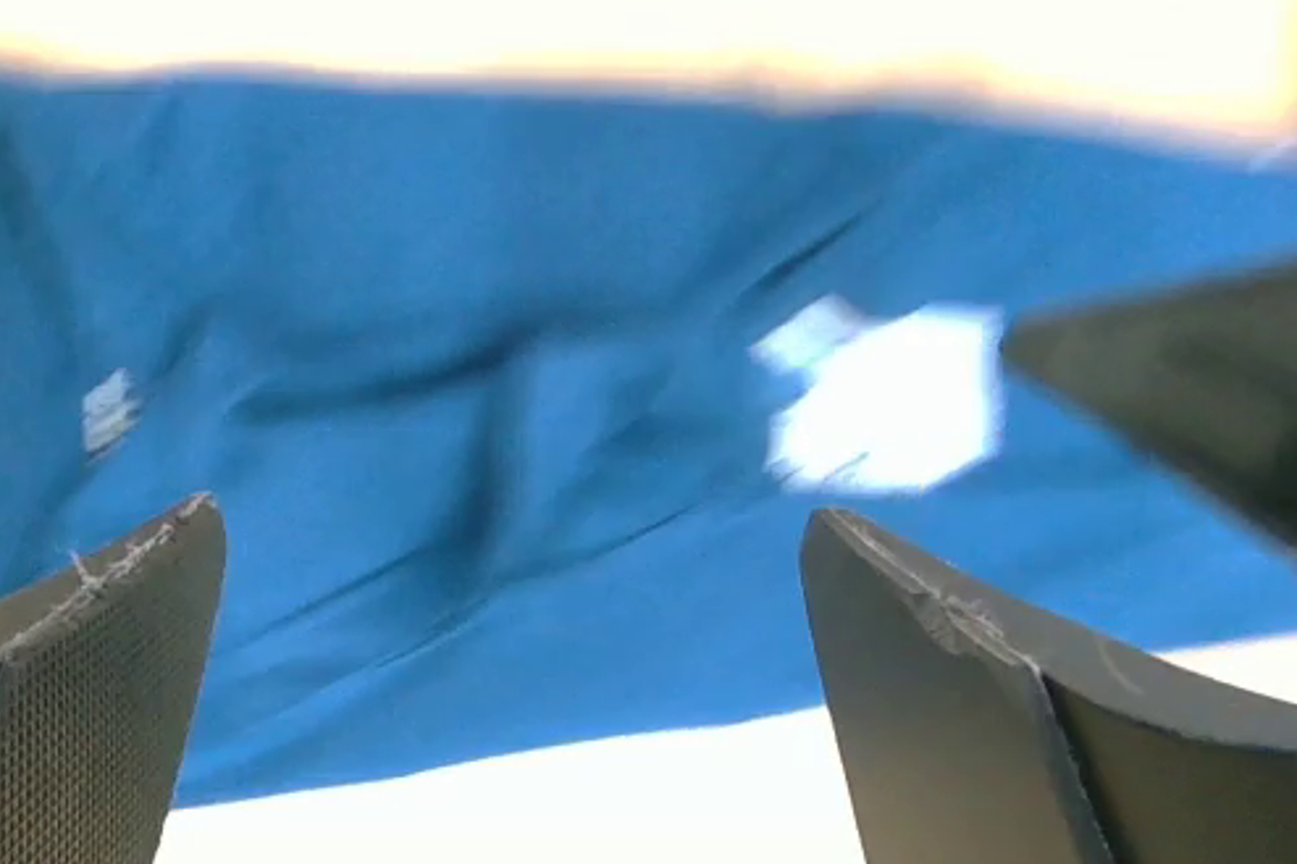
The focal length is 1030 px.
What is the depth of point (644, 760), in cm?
36.8
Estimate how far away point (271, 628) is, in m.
0.31
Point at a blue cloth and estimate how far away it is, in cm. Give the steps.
Pixel: (439, 329)
Endpoints: (625, 731), (632, 95)
Span in pixels = √((632 - 625)² + (731 - 95)²) = 636 px
Physical span ≈ 22.0 cm
Distance from the camera = focal length · physical span / span in pixels = 1030 · 22.0 / 636 = 35.6 cm
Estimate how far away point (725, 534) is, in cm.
37.1
